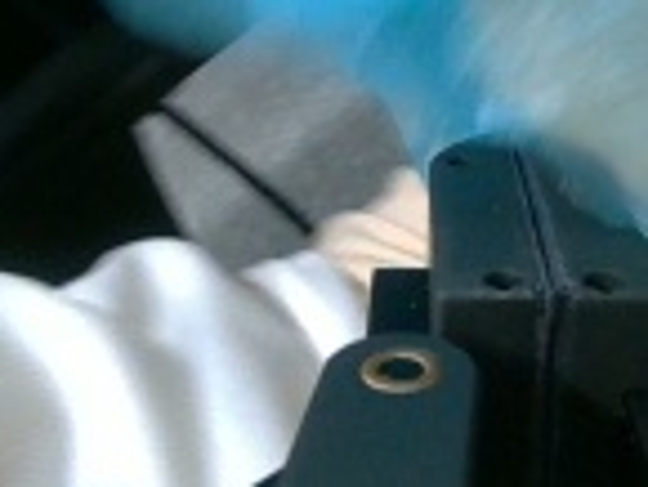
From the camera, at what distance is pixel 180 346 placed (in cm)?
30.4

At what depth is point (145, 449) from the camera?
10.26 inches

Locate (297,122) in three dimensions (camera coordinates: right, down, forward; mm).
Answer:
(-40, -196, 1568)

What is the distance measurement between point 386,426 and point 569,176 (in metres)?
0.045

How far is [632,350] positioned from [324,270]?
0.281 meters

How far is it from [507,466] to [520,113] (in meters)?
0.044

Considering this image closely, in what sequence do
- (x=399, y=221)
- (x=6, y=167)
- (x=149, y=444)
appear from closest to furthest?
(x=149, y=444) < (x=399, y=221) < (x=6, y=167)

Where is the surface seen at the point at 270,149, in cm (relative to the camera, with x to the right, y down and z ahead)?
(-8.2, -15.3, 157.1)

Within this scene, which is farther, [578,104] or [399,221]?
[399,221]

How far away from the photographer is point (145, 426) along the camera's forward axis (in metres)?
0.266

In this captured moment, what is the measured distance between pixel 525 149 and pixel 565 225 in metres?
0.023

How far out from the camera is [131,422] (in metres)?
0.266

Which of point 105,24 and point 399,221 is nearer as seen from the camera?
point 399,221

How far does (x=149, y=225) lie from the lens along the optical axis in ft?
1.841

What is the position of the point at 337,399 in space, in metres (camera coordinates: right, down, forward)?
(0.001, 0.011, 0.070)

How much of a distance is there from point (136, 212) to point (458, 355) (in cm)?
49.1

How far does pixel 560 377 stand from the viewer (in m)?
0.079

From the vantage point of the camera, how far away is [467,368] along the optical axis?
0.237ft

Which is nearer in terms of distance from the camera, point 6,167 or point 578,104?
point 578,104

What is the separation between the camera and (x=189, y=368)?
29.3 cm

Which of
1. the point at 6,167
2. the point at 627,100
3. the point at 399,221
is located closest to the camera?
the point at 627,100

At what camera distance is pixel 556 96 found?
105mm

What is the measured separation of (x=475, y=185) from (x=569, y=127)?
0.048ft
